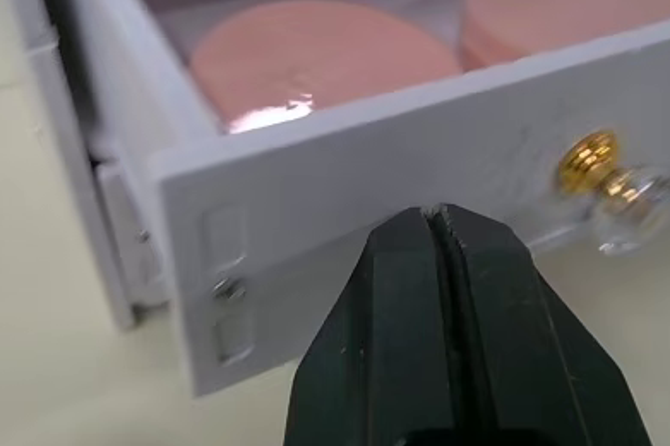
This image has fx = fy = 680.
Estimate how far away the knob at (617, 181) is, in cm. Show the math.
Real size ≈ 2.1 cm
Edges: (588, 137), (653, 236)
Size in pixels = √((653 − 588)² + (236 − 137)²) = 118 px
Depth = focal length × real size ÷ size in pixels = 680 × 2.1 ÷ 118 = 12.1 cm
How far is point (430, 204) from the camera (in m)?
0.103
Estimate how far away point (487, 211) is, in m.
0.112
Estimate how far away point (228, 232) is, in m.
0.088
